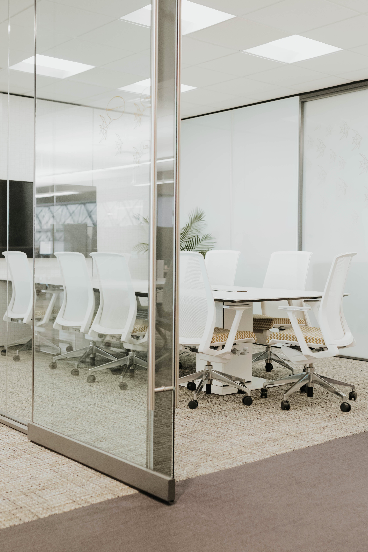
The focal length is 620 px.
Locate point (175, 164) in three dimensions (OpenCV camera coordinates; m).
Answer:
(-0.04, -0.51, 2.85)

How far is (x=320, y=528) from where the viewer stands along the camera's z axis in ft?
8.11

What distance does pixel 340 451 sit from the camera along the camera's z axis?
3455 millimetres

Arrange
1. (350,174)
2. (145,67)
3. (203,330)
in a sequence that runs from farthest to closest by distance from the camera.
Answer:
(350,174)
(203,330)
(145,67)

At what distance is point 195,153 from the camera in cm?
855

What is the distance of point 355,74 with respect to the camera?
20.8 ft

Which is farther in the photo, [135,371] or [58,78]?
[58,78]

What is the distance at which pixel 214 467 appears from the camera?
3.18m

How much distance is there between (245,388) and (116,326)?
1.82m

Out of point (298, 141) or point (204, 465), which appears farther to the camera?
point (298, 141)

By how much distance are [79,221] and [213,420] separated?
5.48ft

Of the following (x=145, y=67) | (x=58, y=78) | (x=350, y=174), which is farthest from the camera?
(x=350, y=174)

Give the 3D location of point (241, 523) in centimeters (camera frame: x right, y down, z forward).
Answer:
(23, 99, 251)

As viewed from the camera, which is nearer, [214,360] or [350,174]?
[214,360]

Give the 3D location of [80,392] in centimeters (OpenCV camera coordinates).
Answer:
(-54, 61, 325)

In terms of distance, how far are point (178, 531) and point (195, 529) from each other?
7 centimetres

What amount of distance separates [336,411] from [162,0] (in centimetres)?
297

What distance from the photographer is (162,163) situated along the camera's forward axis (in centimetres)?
282

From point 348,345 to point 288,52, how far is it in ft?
9.65

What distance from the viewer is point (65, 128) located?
337cm

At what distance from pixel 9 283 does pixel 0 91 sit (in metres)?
1.27

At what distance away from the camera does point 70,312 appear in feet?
11.0

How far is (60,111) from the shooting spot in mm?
3410
